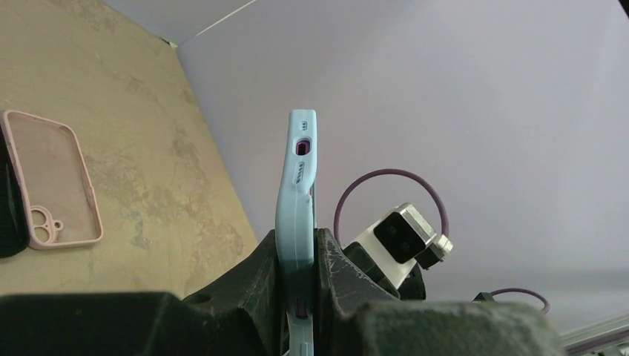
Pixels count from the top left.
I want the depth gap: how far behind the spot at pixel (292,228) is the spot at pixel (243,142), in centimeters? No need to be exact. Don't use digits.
Seventy centimetres.
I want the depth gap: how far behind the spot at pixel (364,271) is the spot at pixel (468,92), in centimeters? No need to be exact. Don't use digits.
Forty-three centimetres.
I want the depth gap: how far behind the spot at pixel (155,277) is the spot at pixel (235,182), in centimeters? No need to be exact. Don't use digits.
Thirty-nine centimetres.
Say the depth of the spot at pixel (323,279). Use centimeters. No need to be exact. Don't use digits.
Nine centimetres.
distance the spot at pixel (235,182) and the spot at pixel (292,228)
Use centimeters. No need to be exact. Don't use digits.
Seventy-three centimetres.
